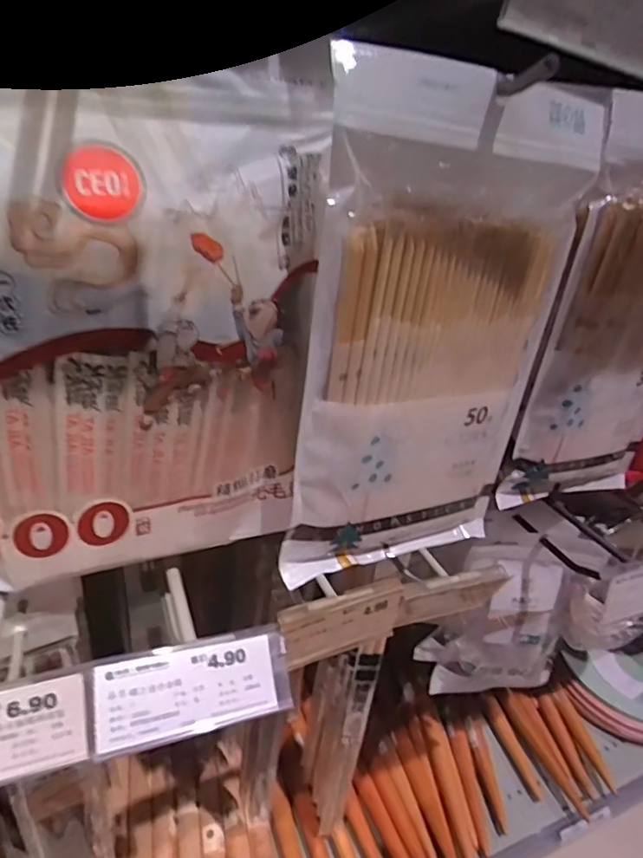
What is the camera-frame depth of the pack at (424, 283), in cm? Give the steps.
Edges: (354, 41), (298, 588)
True size parallel to the image plane: about 32.5 cm
Apparent size = sqrt((354 - 298)^2 + (588 - 41)^2) = 550 px
Focal length: about 530 px
Distance = focal length * true size / apparent size = 530 * 32.5 / 550 = 31.3 cm
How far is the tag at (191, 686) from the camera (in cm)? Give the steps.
Edges: (93, 715), (287, 667)
True size parallel to the image plane: about 10.4 cm
Apparent size = sqrt((287 - 93)^2 + (715 - 667)^2) = 200 px
Distance = focal length * true size / apparent size = 530 * 10.4 / 200 = 27.6 cm
